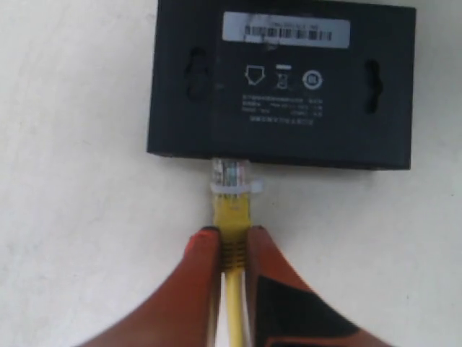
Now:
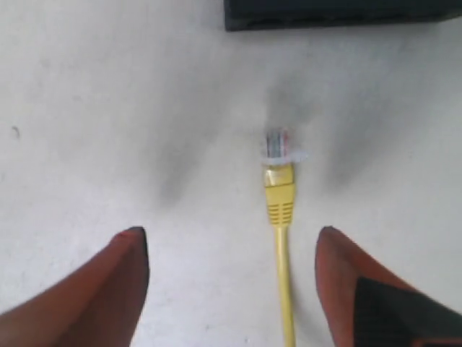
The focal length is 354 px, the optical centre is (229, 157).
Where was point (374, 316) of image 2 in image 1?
on the gripper
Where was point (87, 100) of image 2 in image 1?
[51, 281]
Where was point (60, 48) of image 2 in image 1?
[24, 231]
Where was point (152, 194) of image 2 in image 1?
out of view
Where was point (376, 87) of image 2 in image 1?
[353, 230]
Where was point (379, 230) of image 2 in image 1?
out of view
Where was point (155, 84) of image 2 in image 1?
[120, 254]
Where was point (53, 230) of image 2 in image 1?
out of view
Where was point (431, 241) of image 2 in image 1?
out of view
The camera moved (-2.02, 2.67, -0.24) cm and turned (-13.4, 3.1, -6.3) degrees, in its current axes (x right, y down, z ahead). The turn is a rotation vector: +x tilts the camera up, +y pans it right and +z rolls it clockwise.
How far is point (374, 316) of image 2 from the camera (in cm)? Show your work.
In image 1: it moves with the camera, so can't triangulate
Depth ≈ 7.7 cm
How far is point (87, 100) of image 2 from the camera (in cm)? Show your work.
In image 1: (51, 281)
Lens distortion: small
Without the rotation = (51, 281) rotated by (13.4, -3.1, 6.3) degrees = (27, 175)
Disparity in y = 175 - 100 = 75 px
Pixels from centre = 175 - 157 = 18 px
Depth = (focal length · move down - pixels from centre · move ahead) / disparity = (354 · 2.67 - 18 · (-0.24)) / 75 = (945.18 - (-4.32)) / 75 = 949.5 / 75 = 12.7 cm
